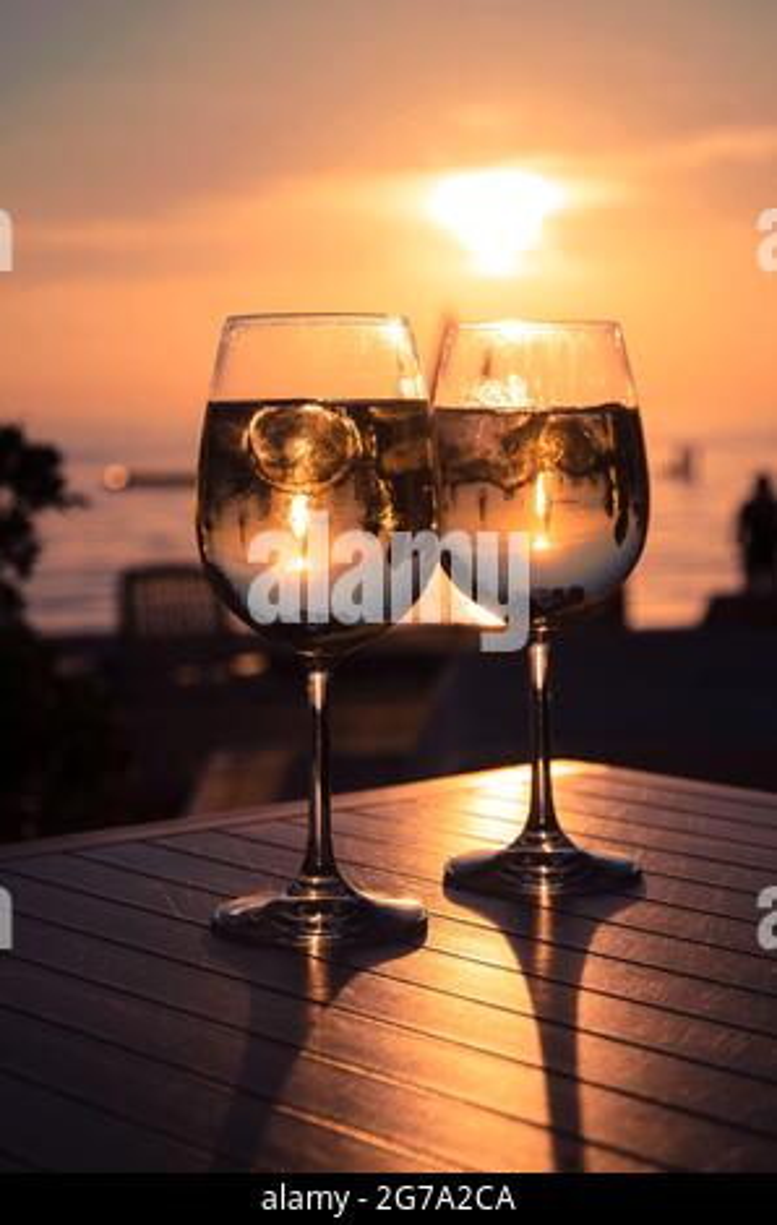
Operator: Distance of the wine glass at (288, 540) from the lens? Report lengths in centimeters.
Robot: Looks like 97.8 cm.
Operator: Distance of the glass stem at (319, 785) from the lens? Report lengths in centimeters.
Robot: Looks like 101.9 cm.
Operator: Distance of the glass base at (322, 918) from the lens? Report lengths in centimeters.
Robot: Looks like 100.3 cm.
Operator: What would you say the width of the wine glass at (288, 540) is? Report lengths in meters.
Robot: I'd put it at 0.075 m.
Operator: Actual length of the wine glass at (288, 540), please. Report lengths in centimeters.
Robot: I'd put the wine glass at (288, 540) at 20.2 cm.
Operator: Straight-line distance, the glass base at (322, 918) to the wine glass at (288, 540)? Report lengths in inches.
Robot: 5.0 in or so.
